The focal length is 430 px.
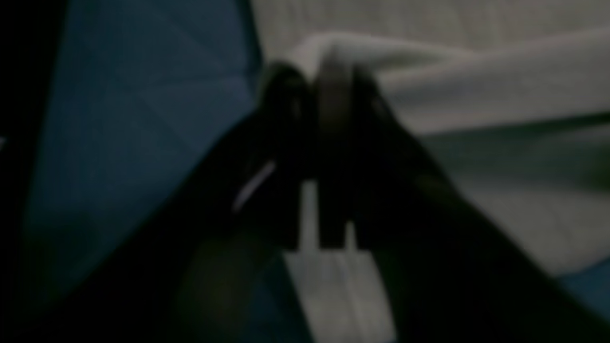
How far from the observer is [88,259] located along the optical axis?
6.35 inches

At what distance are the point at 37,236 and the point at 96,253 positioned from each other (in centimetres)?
2.1

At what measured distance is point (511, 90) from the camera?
0.540 feet

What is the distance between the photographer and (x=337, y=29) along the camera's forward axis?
174 mm

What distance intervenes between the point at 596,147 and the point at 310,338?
140 mm

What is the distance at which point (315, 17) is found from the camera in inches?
6.83

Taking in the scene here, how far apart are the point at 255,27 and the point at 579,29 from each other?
0.477ft

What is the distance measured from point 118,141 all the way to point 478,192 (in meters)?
0.140

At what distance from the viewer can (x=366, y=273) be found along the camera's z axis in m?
0.171

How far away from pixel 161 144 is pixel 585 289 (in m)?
0.181

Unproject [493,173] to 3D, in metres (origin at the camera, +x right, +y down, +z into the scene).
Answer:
(0.076, 0.001, 0.171)

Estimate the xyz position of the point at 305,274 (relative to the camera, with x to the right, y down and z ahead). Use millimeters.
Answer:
(0, 39, 169)

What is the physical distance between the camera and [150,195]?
0.539 ft

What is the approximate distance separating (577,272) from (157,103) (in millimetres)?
182

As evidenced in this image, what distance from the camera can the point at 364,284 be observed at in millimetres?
171

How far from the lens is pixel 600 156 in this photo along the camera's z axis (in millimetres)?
176

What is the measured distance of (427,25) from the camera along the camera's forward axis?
0.178m

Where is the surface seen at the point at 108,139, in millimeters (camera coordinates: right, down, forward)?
(-72, -12, 164)
